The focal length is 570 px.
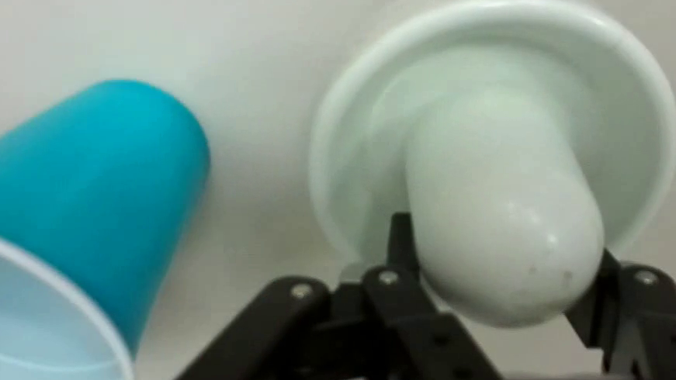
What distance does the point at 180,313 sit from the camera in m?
0.34

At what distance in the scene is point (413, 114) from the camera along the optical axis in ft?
0.54

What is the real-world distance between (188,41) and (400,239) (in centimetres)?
15.0

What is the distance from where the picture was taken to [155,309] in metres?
0.34

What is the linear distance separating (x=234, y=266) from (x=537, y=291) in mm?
216

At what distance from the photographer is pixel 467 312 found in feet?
0.45

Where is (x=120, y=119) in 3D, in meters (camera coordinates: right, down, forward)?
(-0.083, -0.027, 0.226)

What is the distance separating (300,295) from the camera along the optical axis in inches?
4.59

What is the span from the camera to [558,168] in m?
0.14

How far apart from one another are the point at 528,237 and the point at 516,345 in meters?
0.21

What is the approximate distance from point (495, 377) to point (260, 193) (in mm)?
214

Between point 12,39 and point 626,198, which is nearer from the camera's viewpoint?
point 626,198

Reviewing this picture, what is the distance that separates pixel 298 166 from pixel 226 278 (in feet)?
0.28

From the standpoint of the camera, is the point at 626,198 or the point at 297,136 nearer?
the point at 626,198

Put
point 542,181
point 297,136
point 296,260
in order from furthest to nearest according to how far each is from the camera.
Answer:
point 296,260 > point 297,136 > point 542,181

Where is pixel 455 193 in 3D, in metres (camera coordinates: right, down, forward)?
(0.029, 0.001, 0.139)

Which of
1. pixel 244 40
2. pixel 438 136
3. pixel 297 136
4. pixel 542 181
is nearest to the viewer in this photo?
pixel 542 181

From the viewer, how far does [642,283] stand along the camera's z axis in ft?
0.39

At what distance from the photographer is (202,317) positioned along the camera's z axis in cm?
33.7

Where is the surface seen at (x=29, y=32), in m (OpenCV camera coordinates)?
(-0.134, -0.069, 0.258)

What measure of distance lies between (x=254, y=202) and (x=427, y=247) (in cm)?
16.5

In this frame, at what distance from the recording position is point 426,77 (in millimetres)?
157

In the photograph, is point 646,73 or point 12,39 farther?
point 12,39
